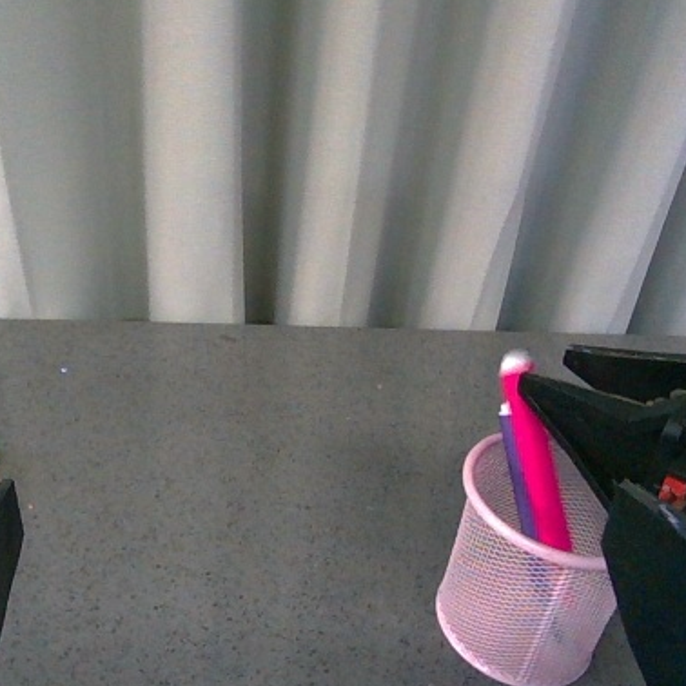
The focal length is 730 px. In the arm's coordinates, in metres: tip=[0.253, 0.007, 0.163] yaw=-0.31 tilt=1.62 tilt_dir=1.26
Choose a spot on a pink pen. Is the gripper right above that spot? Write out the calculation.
Pink pen: at (532, 438)
Where the gripper would land: below the picture
Gap right in the picture: about 0.121 m
Gap up in the picture: about 0.176 m
Picture right, in the arm's axes = (cos(yaw), sin(yaw)) = (cos(-0.31), sin(-0.31)) = (0.952, -0.305)
Picture up, in the arm's axes = (-sin(yaw), cos(yaw)) = (0.305, 0.952)
Move = gap right * picture right + gap up * picture up = 0.121 * (0.952, -0.305) + 0.176 * (0.305, 0.952) = (0.169, 0.131) m
Goal = tip + move = (0.253, 0.007) + (0.169, 0.131) = (0.422, 0.138) m
Distance to move = sqrt(0.169^2 + 0.131^2) = 0.214 m
Lined up (within 0.02 m)? 0.214 >= 0.02, so no
